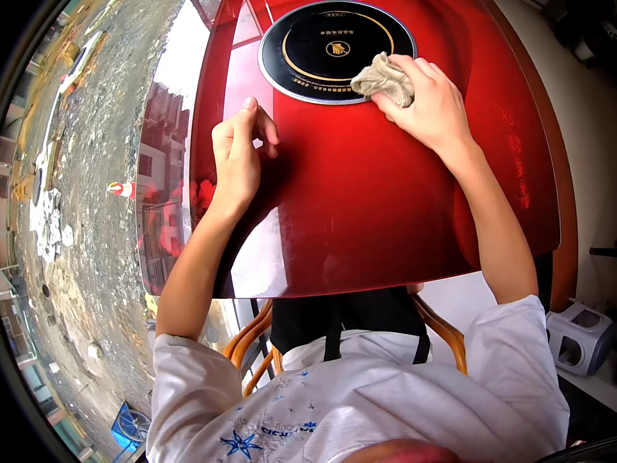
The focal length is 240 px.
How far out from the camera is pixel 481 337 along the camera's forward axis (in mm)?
240

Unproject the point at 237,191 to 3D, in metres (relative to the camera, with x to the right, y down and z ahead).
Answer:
(-0.077, -0.041, 0.246)

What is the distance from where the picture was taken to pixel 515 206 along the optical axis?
0.272m

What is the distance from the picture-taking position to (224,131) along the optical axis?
8.72 inches

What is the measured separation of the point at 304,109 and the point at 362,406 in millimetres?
423

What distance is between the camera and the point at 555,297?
779 mm

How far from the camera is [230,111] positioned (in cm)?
208.4

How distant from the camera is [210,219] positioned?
0.264 m

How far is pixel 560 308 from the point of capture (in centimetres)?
73.3

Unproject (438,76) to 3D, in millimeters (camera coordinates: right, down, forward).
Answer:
(151, -188, 209)

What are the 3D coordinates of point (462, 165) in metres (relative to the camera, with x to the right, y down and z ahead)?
(0.178, -0.077, 0.227)

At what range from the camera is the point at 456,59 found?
279 millimetres

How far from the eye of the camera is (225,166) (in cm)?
23.4
